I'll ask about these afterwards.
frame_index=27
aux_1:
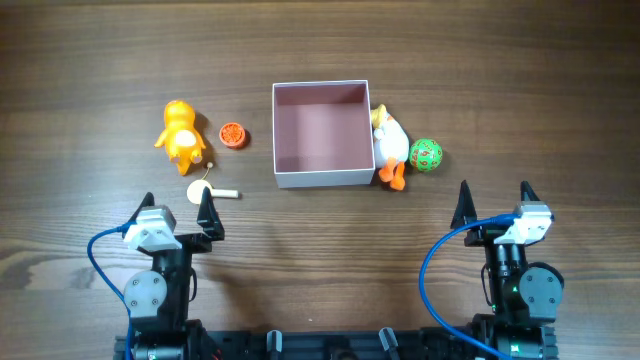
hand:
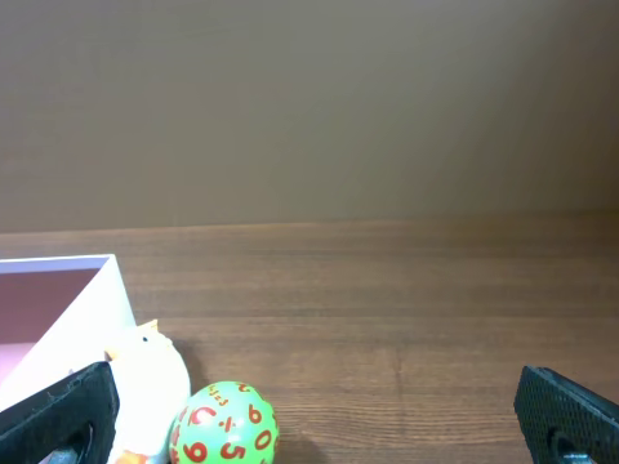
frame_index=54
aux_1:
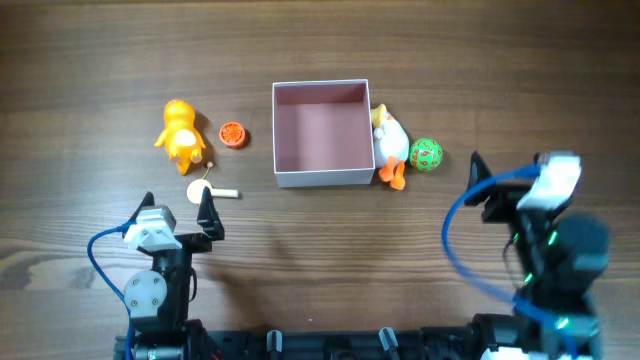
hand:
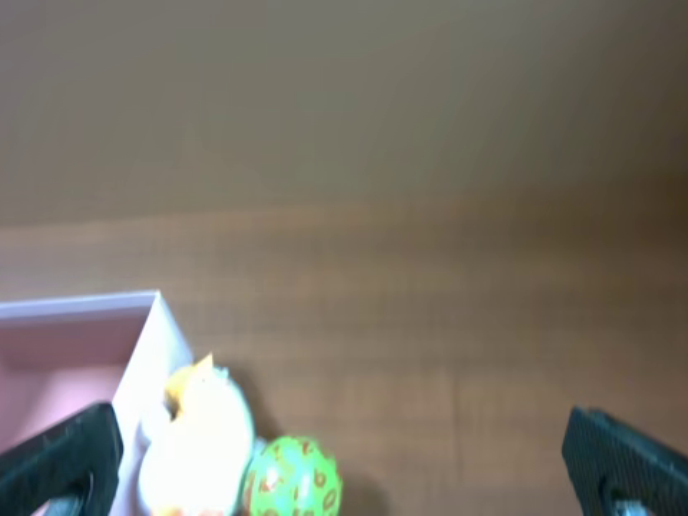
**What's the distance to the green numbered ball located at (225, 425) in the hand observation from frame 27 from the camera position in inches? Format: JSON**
{"value_in": 9.4}

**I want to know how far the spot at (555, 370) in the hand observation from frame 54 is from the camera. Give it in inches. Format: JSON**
{"value_in": 15.8}

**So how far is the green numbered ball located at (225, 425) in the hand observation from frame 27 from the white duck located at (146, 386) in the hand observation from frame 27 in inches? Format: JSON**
{"value_in": 2.7}

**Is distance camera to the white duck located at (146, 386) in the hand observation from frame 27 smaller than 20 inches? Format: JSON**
{"value": true}

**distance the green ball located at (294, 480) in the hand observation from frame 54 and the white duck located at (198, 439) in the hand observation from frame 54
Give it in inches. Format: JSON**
{"value_in": 3.0}

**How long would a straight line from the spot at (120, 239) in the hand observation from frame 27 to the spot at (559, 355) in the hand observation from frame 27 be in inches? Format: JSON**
{"value_in": 22.5}

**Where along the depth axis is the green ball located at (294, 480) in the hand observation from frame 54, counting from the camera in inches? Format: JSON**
{"value_in": 11.2}

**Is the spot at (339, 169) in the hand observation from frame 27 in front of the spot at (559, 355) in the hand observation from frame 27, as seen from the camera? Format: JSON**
{"value": false}

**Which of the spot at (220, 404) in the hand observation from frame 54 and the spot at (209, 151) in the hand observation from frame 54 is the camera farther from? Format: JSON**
{"value": "spot at (209, 151) in the hand observation from frame 54"}

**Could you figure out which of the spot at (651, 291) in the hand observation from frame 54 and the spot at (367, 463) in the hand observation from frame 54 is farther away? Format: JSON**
{"value": "spot at (651, 291) in the hand observation from frame 54"}

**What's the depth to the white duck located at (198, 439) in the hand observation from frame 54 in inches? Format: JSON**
{"value_in": 12.4}

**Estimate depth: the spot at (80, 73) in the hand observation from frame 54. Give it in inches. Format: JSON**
{"value_in": 21.3}

